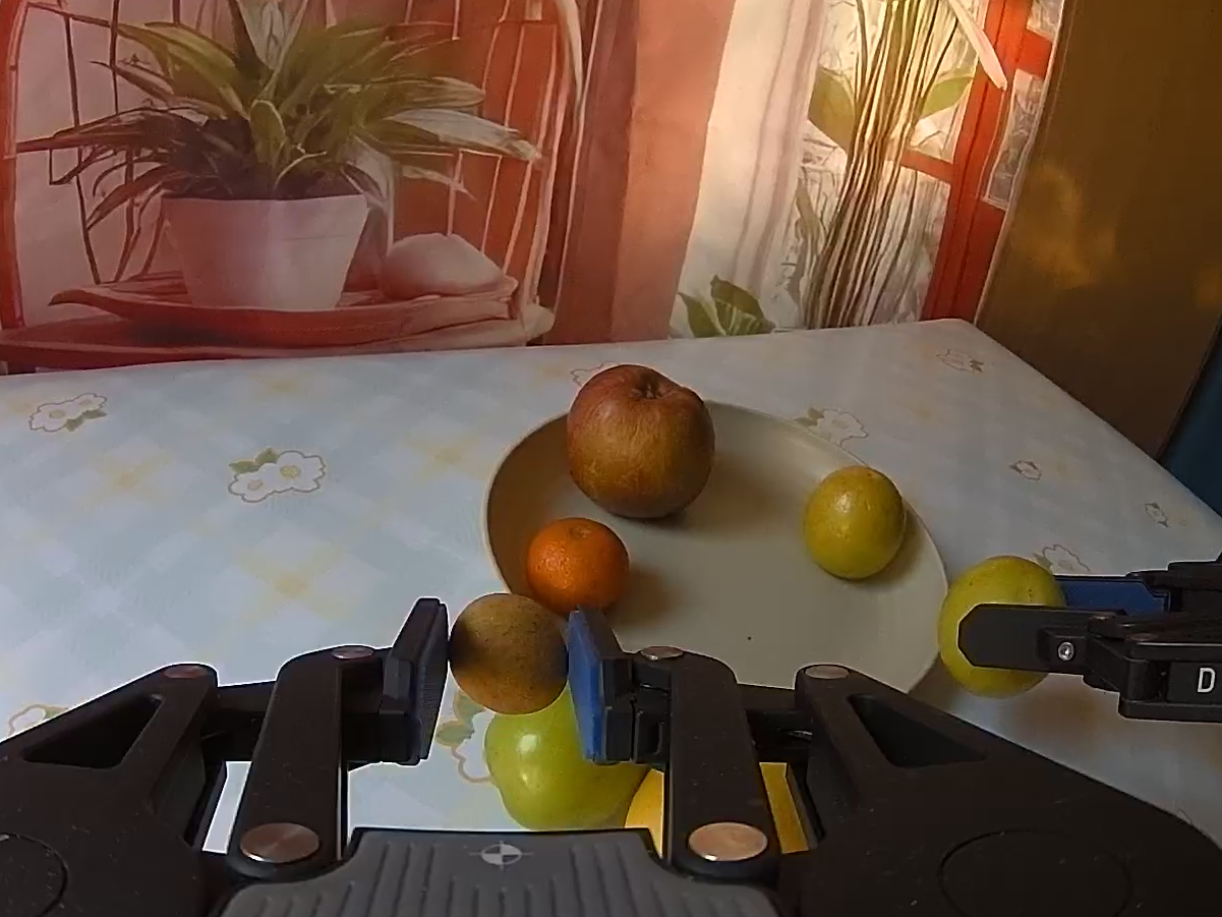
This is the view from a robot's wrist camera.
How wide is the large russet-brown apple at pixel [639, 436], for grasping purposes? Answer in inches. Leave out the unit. 2.6
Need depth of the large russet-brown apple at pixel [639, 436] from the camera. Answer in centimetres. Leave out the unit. 30.0
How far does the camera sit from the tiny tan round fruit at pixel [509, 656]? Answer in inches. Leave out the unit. 5.5
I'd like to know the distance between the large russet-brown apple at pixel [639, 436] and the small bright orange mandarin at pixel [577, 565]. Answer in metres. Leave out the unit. 0.064
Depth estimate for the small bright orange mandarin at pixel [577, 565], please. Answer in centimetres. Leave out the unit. 26.5
